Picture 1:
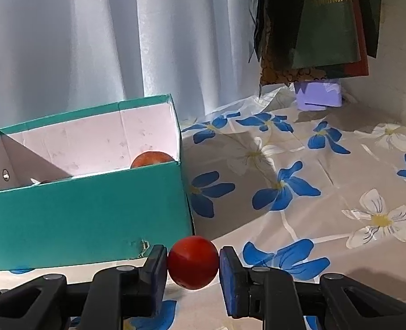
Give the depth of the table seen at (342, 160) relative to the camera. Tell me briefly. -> Close to 0.462 meters.
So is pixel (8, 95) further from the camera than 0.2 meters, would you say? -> Yep
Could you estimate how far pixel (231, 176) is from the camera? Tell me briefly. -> I'd estimate 0.466 meters.
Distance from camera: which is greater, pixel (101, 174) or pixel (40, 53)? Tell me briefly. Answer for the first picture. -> My answer is pixel (40, 53).
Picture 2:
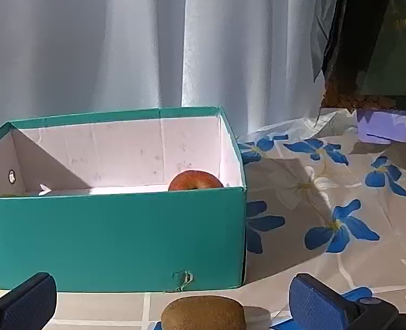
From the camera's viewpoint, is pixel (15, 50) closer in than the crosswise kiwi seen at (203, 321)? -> Nope
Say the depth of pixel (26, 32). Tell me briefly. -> The camera is 0.498 meters from pixel (26, 32).
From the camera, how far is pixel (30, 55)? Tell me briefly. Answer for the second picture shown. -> Estimated at 0.517 meters.
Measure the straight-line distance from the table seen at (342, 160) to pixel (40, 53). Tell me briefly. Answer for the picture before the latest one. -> It comes to 0.517 meters.
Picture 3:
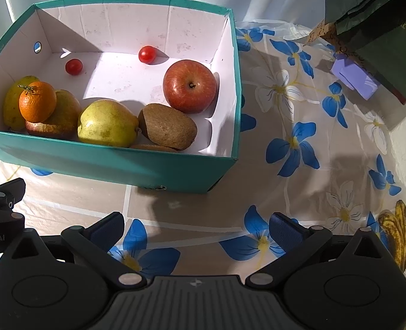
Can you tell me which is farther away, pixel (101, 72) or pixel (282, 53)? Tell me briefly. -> Pixel (282, 53) is deeper.
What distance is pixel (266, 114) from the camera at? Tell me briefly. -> 0.311 meters.
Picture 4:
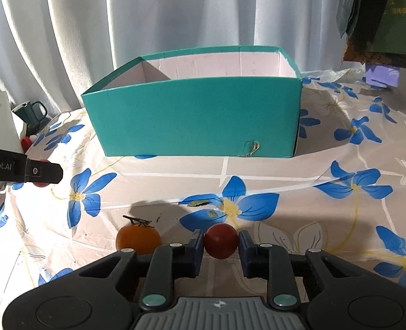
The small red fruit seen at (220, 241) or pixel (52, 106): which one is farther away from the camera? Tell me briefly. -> I'd go with pixel (52, 106).
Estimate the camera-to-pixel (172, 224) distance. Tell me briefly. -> About 0.220 meters from the camera.
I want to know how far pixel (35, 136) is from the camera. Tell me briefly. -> That's 0.470 meters.
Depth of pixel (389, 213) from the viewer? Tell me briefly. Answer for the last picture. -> 0.181 meters.
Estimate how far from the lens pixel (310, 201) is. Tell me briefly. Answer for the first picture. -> 0.390 meters from the camera.
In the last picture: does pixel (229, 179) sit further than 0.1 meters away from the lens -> Yep
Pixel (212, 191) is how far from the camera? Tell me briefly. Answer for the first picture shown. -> It's 0.438 meters away.
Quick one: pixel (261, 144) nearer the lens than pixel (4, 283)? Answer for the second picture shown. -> Nope
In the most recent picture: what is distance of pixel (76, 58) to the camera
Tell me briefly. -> Pixel (76, 58) sits about 0.434 meters away.
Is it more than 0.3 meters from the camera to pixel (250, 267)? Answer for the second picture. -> Yep
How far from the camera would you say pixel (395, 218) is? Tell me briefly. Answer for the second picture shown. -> Looks like 0.446 meters.
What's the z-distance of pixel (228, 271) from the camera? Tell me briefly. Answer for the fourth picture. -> Roughly 0.173 meters.
